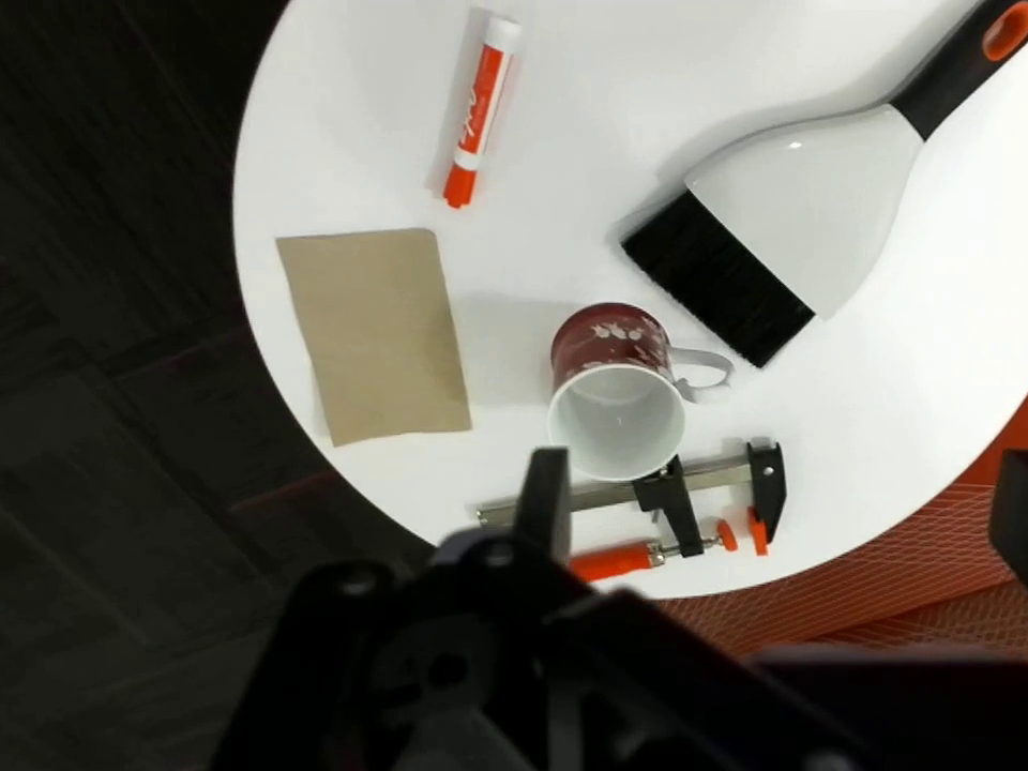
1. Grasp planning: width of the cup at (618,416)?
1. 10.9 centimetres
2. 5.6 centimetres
1. 10.9 centimetres
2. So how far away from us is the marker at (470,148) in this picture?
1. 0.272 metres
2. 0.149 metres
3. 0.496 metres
3. 0.496 metres
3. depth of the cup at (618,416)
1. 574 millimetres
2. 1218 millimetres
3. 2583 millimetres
1. 574 millimetres
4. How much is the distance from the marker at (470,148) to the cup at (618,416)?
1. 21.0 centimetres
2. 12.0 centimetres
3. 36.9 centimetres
1. 21.0 centimetres
